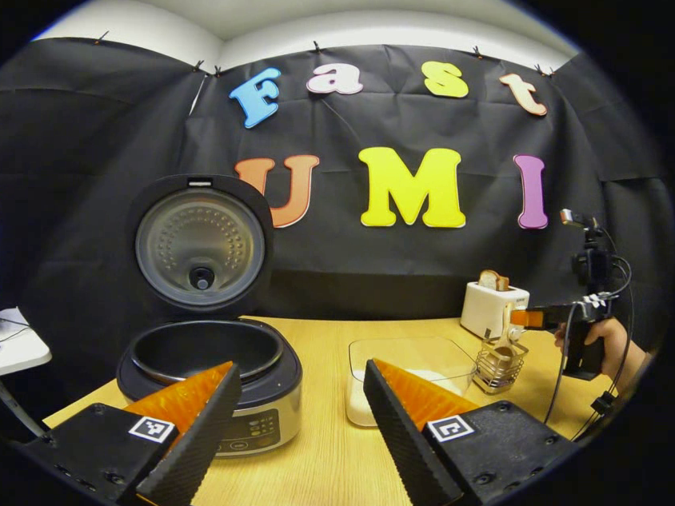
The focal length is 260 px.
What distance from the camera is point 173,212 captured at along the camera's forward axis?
28.1 centimetres

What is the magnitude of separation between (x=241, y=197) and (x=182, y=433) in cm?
30.8

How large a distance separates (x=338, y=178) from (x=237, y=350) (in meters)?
0.650

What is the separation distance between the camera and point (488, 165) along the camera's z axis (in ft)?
2.159

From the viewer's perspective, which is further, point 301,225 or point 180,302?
point 301,225

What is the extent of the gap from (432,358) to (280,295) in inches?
21.83

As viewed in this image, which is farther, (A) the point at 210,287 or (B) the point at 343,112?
(B) the point at 343,112

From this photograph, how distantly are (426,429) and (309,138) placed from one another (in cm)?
92.7

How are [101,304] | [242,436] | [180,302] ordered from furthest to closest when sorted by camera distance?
[101,304], [180,302], [242,436]

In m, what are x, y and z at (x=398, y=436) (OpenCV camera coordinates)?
(0.027, 0.081, 0.073)

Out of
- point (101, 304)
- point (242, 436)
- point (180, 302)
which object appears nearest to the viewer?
point (242, 436)

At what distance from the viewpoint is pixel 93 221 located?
1.784 ft

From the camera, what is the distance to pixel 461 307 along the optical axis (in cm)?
75.6

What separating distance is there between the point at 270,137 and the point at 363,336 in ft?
2.764

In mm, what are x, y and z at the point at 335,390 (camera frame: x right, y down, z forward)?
(3, 266, 375)

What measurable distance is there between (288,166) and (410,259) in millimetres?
536

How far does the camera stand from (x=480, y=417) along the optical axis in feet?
0.203

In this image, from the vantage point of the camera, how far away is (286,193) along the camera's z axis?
815mm

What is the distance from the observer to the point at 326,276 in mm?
781

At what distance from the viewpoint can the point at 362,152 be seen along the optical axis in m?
0.758

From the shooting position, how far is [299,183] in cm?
81.1

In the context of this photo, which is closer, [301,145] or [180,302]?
[180,302]

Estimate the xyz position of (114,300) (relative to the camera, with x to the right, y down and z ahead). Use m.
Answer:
(-0.764, 0.183, 0.610)
